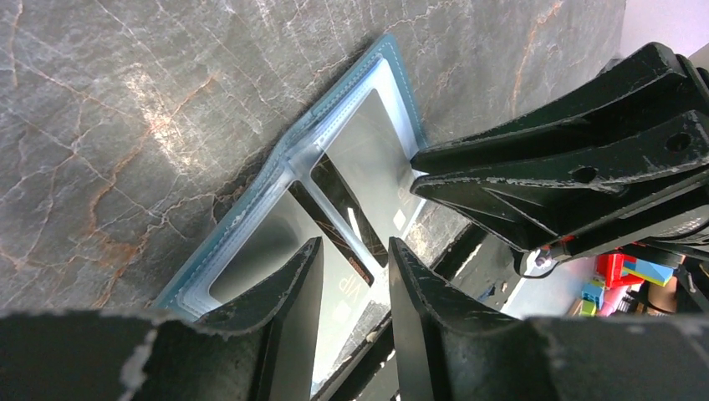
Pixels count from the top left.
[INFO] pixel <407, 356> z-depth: 3.5 inches
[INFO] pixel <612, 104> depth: 6.4 inches
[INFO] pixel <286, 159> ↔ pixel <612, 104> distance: 5.8 inches
